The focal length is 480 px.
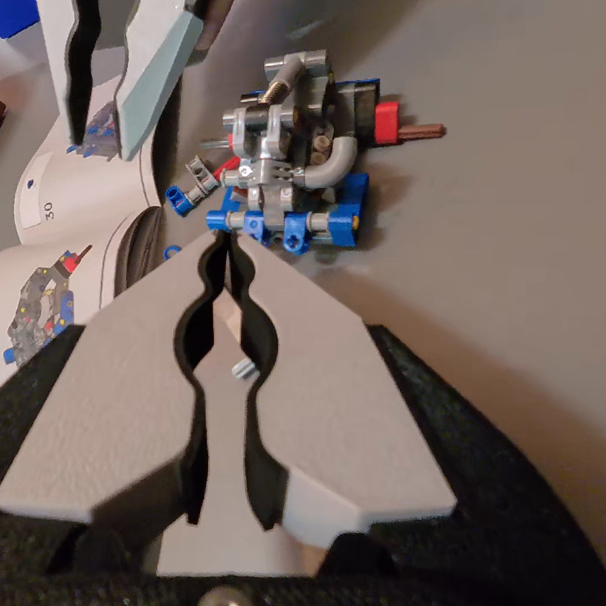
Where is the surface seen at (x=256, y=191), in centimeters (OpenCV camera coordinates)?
(-1.8, -4.0, 16.8)

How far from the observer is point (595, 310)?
148 millimetres

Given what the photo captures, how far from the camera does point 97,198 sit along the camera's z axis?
0.803ft

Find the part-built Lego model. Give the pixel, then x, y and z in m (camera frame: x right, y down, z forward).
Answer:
[296, 166], at (-0.004, -0.047, 0.163)

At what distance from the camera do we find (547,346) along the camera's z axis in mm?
148

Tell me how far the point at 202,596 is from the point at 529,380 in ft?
0.393

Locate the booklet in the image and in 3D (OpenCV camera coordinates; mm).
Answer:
(85,204), at (-121, -55, 248)

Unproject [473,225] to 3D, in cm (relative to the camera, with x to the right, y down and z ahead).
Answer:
(5.5, -2.7, 17.1)

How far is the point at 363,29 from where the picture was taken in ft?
0.761

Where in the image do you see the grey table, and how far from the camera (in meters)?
(526, 85), 0.186 meters

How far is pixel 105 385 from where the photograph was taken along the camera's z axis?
7.9 cm

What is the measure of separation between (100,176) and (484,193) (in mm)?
187

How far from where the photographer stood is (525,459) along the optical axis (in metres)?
0.078

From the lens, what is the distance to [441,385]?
8.9 cm

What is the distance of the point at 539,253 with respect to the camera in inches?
6.29
